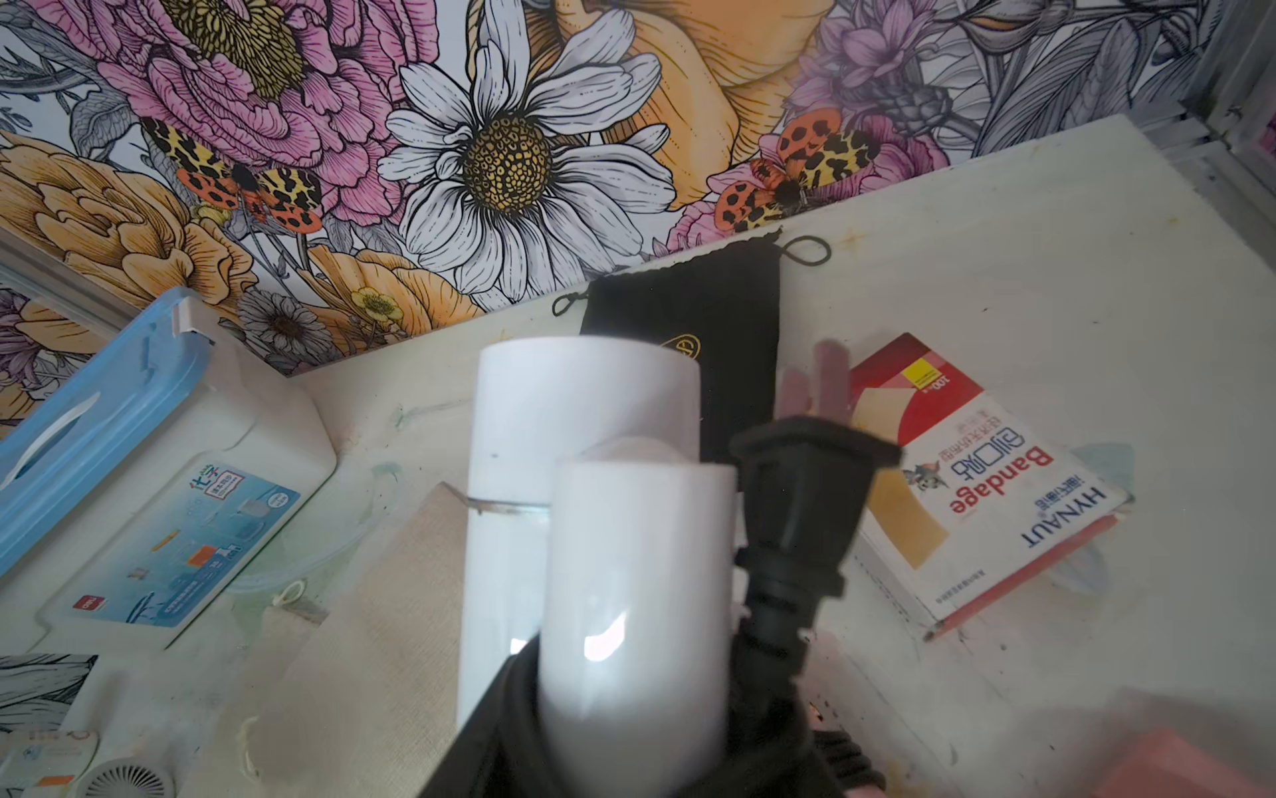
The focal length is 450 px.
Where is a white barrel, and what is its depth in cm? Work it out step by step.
Location: (635, 633)
Opposite edges: (545, 615), (730, 625)
Span in pixels = √((730 − 545)² + (625 − 615)²) = 185 px
True span ≈ 3.0 cm
Distance = focal length × true span / span in pixels = 450 × 3.0 / 185 = 7.3 cm
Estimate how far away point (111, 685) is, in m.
0.502
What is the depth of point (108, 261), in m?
0.554
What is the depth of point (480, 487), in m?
0.093
